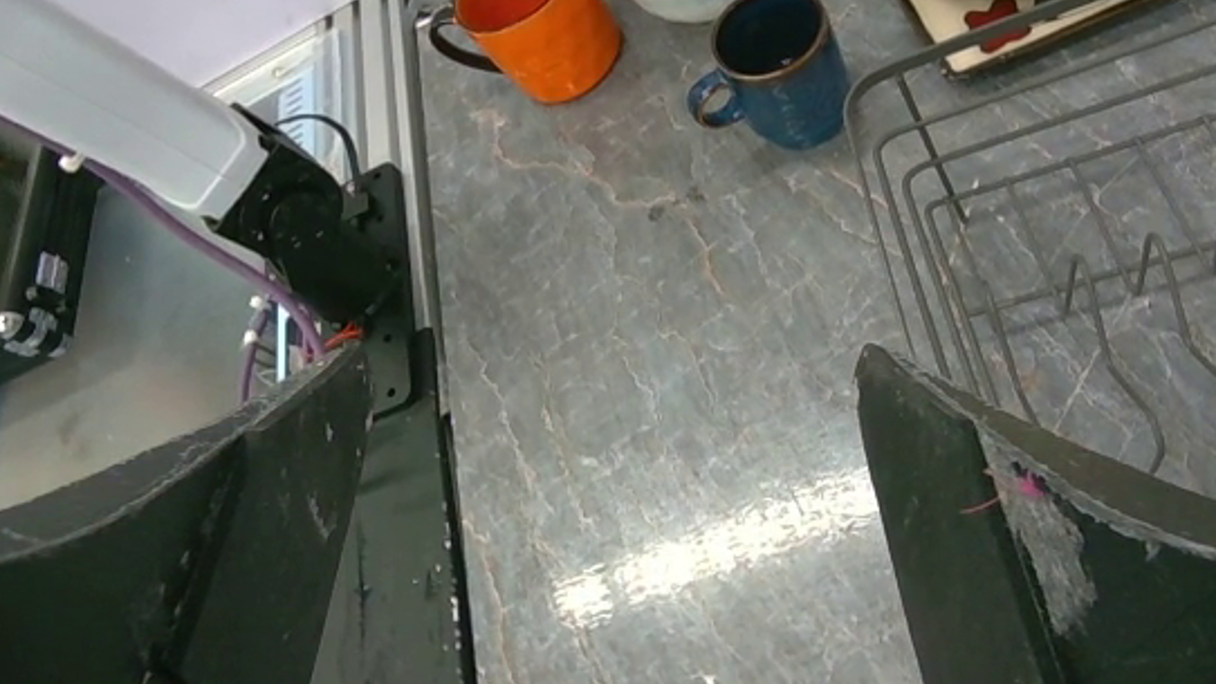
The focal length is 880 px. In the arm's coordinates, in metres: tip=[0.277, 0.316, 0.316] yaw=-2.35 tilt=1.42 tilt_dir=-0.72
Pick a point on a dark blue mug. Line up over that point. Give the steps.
Dark blue mug: at (804, 97)
Going straight down, the gripper lands at: (881, 618)
Offset right in the image ~ 0.007 m, ignoring height (the point only appears left of the landing spot because of the viewpoint)
Offset up in the image ~ 0.252 m
Image right, in the arm's axes = (cos(yaw), sin(yaw)) = (cos(-2.35), sin(-2.35)) = (-0.703, -0.711)
Image up, in the arm's axes = (-sin(yaw), cos(yaw)) = (0.711, -0.703)
Move = offset right * image right + offset up * image up = 0.007 * (-0.703, -0.711) + 0.252 * (0.711, -0.703) = (0.174, -0.182) m
New position = tip + move = (0.277, 0.316) + (0.174, -0.182) = (0.451, 0.134) m
Length of the move = sqrt(0.174**2 + (-0.182)**2) = 0.252 m
Lined up before the move (within 0.02 m)? 0.252 >= 0.02, so no
